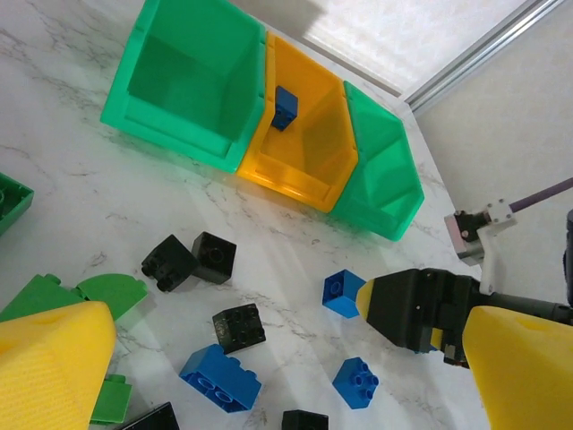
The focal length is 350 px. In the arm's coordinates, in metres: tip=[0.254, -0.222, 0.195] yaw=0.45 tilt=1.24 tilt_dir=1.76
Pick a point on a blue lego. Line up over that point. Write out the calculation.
Blue lego: at (216, 374)
Where the gripper would land: (121, 392)
Gap right in the picture ≈ 0.057 m
Gap up in the picture ≈ 0.018 m
Picture right, in the arm's axes = (cos(yaw), sin(yaw)) = (cos(0.45), sin(0.45)) = (0.900, 0.435)
Picture up, in the arm's axes = (-sin(yaw), cos(yaw)) = (-0.435, 0.900)
Move = gap right × picture right + gap up × picture up = 0.057 × (0.900, 0.435) + 0.018 × (-0.435, 0.900) = (0.043, 0.041) m
New position = tip + move = (0.254, -0.222) + (0.043, 0.041) = (0.297, -0.181) m
Length of the move = √(0.043² + 0.041²) = 0.059 m
Lined up to begin with (within 0.02 m)? 0.059 ≥ 0.02, so no
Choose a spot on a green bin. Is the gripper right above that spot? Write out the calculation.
Green bin: at (188, 90)
Where the gripper would land: (121, 392)
Gap right in the picture ≈ -0.009 m (as if seen from straight overhead; perspective puts the point's pixel right of the landing spot)
Gap up in the picture ≈ 0.302 m
Picture right, in the arm's axes = (cos(yaw), sin(yaw)) = (cos(0.45), sin(0.45)) = (0.900, 0.435)
Picture up, in the arm's axes = (-sin(yaw), cos(yaw)) = (-0.435, 0.900)
Move = gap right × picture right + gap up × picture up = -0.009 × (0.900, 0.435) + 0.302 × (-0.435, 0.900) = (-0.139, 0.268) m
New position = tip + move = (0.254, -0.222) + (-0.139, 0.268) = (0.115, 0.046) m
Length of the move = √((-0.139)² + 0.268²) = 0.302 m
Lined up (within 0.02 m)? 0.302 ≥ 0.02, so no
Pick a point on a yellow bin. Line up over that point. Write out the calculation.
Yellow bin: at (305, 161)
Where the gripper would land: (121, 392)
Gap right in the picture ≈ 0.152 m
Gap up in the picture ≈ 0.285 m
Picture right, in the arm's axes = (cos(yaw), sin(yaw)) = (cos(0.45), sin(0.45)) = (0.900, 0.435)
Picture up, in the arm's axes = (-sin(yaw), cos(yaw)) = (-0.435, 0.900)
Move = gap right × picture right + gap up × picture up = 0.152 × (0.900, 0.435) + 0.285 × (-0.435, 0.900) = (0.013, 0.323) m
New position = tip + move = (0.254, -0.222) + (0.013, 0.323) = (0.267, 0.101) m
Length of the move = √(0.013² + 0.323²) = 0.323 m
Lined up to begin with (within 0.02 m)? 0.323 ≥ 0.02, so no
